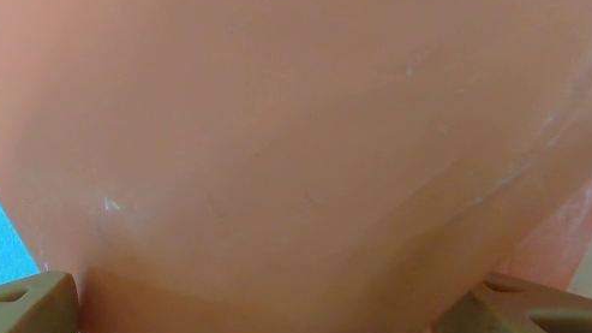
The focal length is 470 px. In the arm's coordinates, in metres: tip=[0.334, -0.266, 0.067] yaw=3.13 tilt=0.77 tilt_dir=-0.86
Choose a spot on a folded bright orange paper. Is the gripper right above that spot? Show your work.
Folded bright orange paper: at (264, 72)
Where the gripper would land: (251, 288)
Offset right in the picture ≈ 0.012 m
Offset up in the picture ≈ 0.040 m
Picture right, in the arm's axes = (cos(yaw), sin(yaw)) = (cos(3.13), sin(3.13)) = (-1.000, 0.012)
Picture up, in the arm's axes = (-sin(yaw), cos(yaw)) = (-0.012, -1.000)
Move = offset right × picture right + offset up × picture up = 0.012 × (-1.000, 0.012) + 0.040 × (-0.012, -1.000) = (-0.012, -0.040) m
Goal = tip + move = (0.334, -0.266) + (-0.012, -0.040) = (0.322, -0.306) m
Distance to move = √((-0.012)² + (-0.040)²) = 0.042 m
Lined up (within 0.02 m)? 0.042 ≥ 0.02, so no
